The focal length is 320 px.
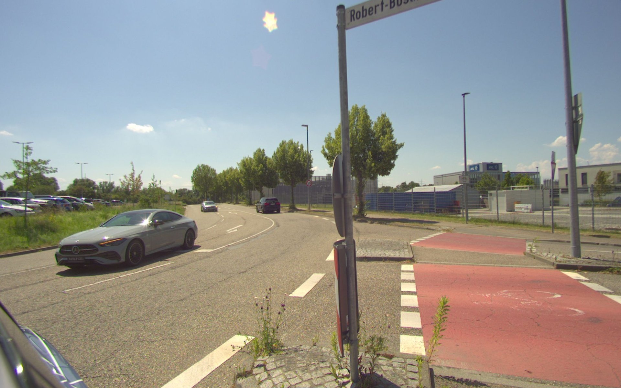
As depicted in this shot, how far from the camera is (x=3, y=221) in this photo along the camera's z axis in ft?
49.4

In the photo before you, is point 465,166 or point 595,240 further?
point 465,166

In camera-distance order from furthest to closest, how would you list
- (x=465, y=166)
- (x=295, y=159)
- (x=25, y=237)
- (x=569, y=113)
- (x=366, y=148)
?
(x=295, y=159), (x=366, y=148), (x=465, y=166), (x=25, y=237), (x=569, y=113)

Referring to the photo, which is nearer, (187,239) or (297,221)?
(187,239)

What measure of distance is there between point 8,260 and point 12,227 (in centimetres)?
441

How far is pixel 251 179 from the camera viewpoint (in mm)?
51979

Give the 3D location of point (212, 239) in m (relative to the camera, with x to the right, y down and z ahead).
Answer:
(-4.23, 2.03, 14.56)

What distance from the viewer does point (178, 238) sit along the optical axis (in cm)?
1049

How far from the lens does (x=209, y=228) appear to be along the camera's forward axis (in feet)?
67.3

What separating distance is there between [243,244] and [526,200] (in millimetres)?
47448

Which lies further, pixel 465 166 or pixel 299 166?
pixel 299 166

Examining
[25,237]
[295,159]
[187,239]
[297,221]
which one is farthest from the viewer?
[295,159]

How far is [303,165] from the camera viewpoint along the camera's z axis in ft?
112

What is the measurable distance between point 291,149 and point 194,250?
24.6 metres

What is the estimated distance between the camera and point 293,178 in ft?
114

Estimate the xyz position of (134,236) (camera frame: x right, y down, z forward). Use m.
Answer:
(-4.49, 1.12, 8.45)

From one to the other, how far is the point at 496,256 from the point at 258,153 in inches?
1788

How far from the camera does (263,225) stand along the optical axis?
21.2 metres

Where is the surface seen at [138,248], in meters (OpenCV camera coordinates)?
(-4.39, 1.44, 8.50)

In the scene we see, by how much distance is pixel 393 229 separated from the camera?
52.9ft

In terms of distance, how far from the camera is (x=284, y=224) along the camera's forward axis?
2142 centimetres

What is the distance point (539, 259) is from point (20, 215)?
22501mm

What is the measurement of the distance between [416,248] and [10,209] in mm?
20174
